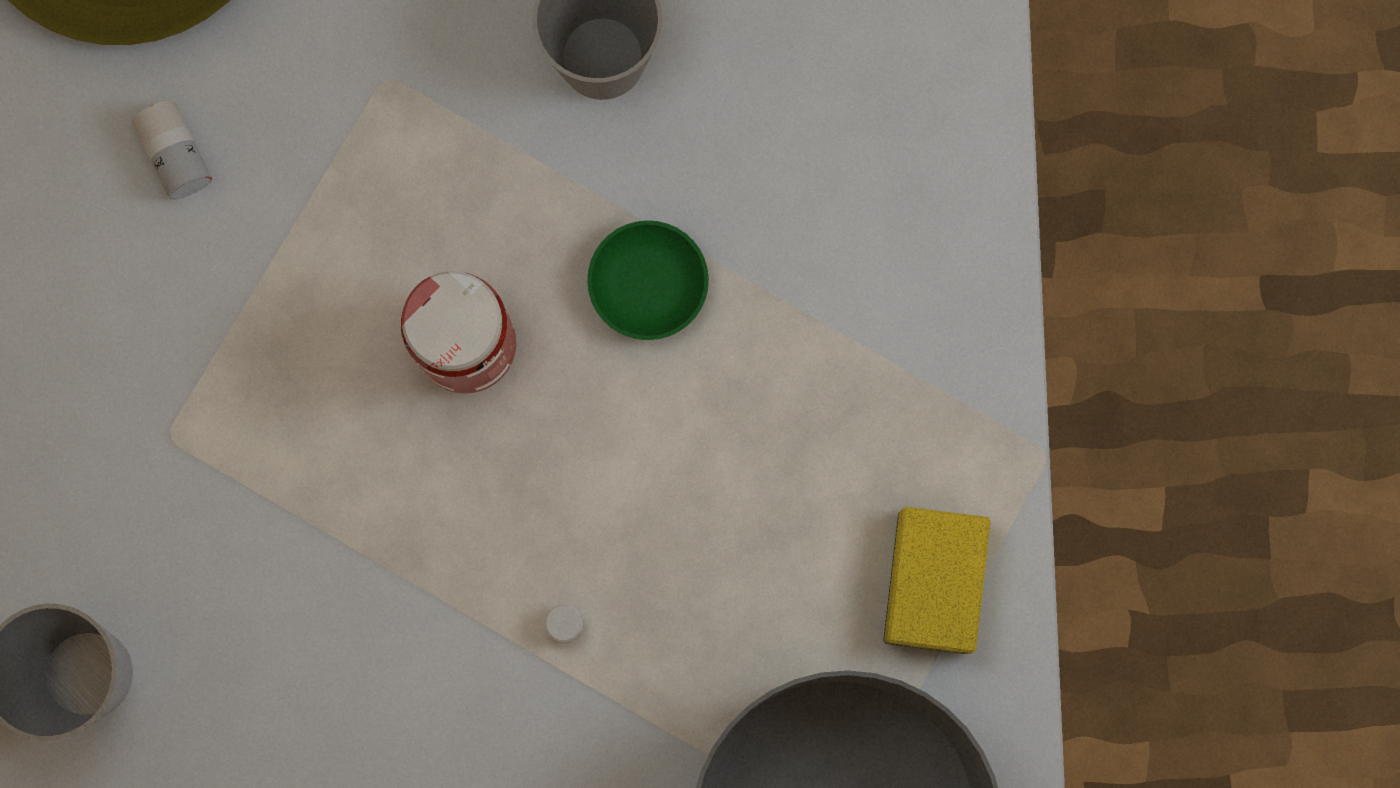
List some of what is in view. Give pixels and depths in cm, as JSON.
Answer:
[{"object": "bowl", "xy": [648, 280], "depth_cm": 171.7}, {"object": "jar", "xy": [458, 331], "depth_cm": 160.1}]

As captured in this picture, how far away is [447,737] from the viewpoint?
5.519 ft

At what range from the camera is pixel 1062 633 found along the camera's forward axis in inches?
91.72

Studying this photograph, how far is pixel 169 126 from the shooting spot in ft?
5.585

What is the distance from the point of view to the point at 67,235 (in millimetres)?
1724

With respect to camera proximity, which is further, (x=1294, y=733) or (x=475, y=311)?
(x=1294, y=733)

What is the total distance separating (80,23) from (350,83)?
192 millimetres

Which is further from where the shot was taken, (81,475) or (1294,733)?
(1294,733)

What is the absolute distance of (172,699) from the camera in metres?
1.684

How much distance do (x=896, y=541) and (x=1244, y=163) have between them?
869 mm

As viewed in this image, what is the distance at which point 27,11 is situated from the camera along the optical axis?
1.721 metres

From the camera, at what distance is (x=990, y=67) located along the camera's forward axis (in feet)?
5.718

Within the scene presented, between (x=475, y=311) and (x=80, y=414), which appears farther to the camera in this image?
(x=80, y=414)

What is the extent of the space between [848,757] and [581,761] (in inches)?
7.18

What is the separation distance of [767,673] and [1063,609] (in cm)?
71.1

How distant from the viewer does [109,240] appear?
67.87 inches

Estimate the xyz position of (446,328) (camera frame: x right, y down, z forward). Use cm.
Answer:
(-16.5, -4.3, 160.2)

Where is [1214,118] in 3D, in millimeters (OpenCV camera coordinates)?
(501, -268, 2392)
